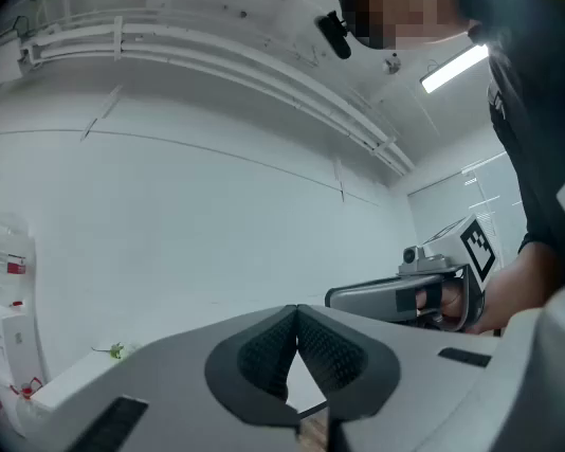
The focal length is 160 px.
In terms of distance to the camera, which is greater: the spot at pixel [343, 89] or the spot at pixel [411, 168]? spot at pixel [411, 168]
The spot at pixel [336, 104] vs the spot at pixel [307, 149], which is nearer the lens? spot at pixel [336, 104]
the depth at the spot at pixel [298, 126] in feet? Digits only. 5.4
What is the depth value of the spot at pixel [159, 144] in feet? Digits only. 3.1
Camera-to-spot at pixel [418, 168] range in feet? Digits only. 6.3
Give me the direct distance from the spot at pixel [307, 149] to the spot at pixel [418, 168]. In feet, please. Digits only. 6.1
